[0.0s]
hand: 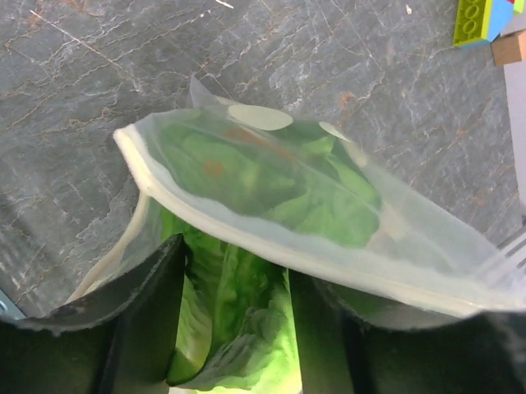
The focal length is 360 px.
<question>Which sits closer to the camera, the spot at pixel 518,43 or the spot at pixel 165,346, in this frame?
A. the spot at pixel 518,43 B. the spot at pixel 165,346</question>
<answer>B</answer>
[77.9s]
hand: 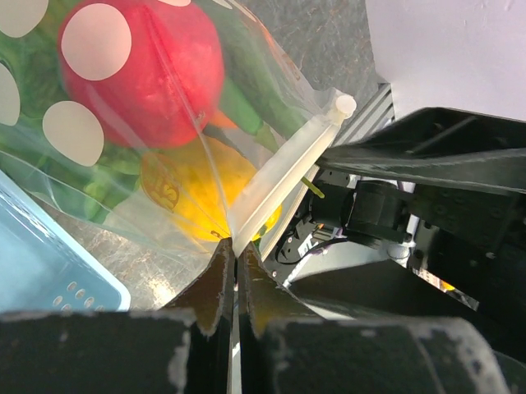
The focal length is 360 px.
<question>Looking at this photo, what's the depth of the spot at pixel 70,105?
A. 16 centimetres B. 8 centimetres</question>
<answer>A</answer>
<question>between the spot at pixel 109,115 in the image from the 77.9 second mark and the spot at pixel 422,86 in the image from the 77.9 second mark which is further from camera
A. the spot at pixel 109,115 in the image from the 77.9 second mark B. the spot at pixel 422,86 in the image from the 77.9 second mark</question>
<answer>B</answer>
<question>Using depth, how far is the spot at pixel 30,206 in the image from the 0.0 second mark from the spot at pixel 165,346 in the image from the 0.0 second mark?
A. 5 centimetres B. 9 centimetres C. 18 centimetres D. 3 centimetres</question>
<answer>C</answer>
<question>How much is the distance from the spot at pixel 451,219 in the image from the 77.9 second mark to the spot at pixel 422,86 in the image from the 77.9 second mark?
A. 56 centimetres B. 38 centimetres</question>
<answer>A</answer>
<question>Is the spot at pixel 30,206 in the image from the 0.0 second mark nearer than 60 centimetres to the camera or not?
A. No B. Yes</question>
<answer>B</answer>
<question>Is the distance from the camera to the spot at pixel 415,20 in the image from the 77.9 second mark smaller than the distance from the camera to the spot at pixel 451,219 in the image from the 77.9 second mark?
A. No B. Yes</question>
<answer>A</answer>
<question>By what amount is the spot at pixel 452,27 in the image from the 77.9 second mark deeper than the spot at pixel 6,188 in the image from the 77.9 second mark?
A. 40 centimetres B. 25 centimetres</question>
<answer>A</answer>
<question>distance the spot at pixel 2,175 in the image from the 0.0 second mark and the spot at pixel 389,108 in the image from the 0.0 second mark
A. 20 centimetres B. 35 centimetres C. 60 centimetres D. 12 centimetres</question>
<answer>B</answer>
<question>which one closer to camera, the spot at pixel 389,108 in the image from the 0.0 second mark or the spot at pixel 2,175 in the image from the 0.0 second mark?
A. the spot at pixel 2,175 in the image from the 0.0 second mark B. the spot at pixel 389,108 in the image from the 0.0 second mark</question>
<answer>A</answer>
